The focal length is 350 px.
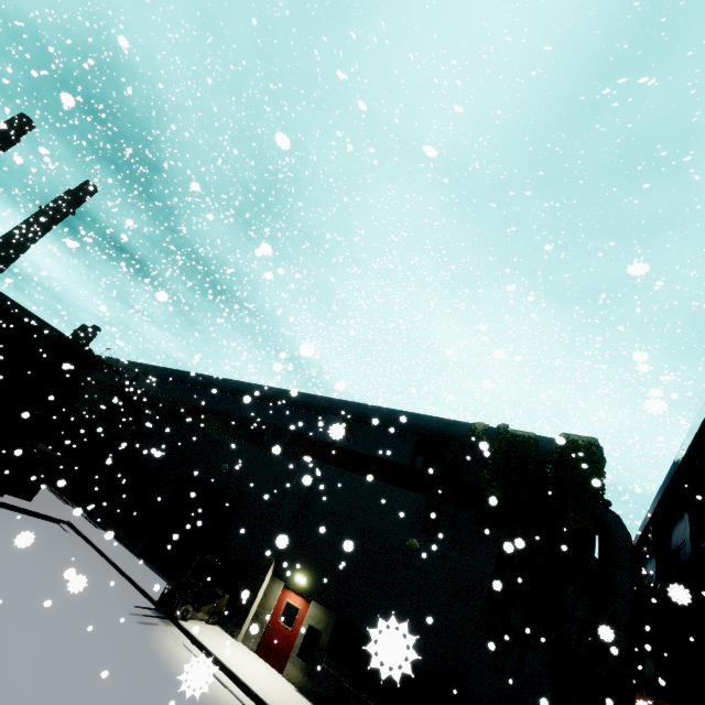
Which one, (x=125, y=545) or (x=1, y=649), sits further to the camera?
(x=125, y=545)

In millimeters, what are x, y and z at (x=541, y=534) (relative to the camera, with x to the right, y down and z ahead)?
(6352, 6129, 11852)

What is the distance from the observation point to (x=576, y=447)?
12836mm

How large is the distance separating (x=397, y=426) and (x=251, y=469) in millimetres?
8333

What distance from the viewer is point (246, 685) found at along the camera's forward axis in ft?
34.9

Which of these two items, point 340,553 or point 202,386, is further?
point 202,386

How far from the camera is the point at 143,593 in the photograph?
14102 mm

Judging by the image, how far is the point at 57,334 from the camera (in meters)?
19.9

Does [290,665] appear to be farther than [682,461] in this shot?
No

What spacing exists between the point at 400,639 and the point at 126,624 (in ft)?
48.1

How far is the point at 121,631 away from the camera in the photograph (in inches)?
423

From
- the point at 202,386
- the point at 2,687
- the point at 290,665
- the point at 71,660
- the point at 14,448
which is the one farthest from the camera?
the point at 202,386

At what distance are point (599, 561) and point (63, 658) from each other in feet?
50.9

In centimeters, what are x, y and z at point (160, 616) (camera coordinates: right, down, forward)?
(-682, 936, 1250)

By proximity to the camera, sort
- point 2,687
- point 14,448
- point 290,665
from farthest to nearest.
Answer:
point 14,448 > point 290,665 > point 2,687

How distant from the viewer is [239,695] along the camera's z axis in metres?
10.3

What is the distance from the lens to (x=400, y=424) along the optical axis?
652 inches

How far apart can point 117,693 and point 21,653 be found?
88.1 inches

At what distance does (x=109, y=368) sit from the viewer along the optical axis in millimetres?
34125

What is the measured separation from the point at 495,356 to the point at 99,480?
1144 inches

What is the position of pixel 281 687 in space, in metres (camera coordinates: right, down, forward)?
(-2.33, 11.00, 11.56)

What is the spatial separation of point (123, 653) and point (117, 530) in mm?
12740

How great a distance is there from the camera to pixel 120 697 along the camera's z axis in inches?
310
